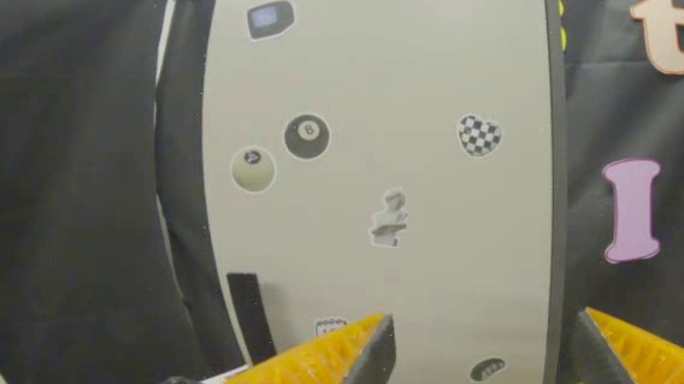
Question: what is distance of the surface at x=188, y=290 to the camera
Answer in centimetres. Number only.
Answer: 131.2

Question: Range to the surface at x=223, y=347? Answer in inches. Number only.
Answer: 50.7

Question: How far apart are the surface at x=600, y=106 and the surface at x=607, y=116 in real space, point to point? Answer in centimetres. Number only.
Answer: 3.1

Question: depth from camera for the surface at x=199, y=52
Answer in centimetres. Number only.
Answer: 124.1

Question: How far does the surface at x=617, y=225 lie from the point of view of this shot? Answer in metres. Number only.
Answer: 0.723

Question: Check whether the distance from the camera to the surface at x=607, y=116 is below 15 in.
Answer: No

